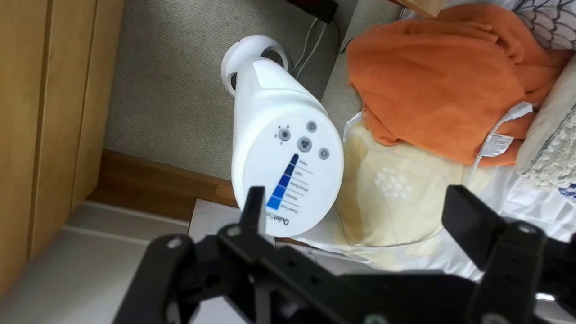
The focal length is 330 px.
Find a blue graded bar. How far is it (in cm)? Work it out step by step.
Pixel: (279, 192)
Edges: (271, 208), (298, 155)
Span in pixels = √((298 − 271)² + (208 − 155)²) = 59 px
Actual span ≈ 6.1 cm
Depth = focal length × actual span / span in pixels = 330 × 6.1 / 59 = 34.1 cm
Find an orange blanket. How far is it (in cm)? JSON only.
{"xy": [444, 69], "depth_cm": 59.8}
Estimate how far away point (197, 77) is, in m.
1.201
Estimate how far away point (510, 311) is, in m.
0.071
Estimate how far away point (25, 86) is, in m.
0.625
